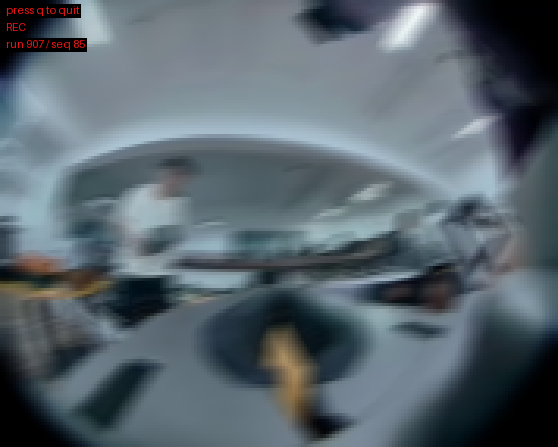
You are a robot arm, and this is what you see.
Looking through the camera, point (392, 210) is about 4.56 m away.
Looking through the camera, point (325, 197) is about 6.00 m away.
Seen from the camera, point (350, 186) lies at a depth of 4.96 m.
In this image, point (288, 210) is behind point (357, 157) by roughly 5.68 m.
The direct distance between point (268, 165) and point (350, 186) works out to 3.41 m.
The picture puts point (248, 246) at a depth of 6.61 m.
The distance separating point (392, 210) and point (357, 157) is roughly 4.78 m.
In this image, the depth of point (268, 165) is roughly 3.95 m.
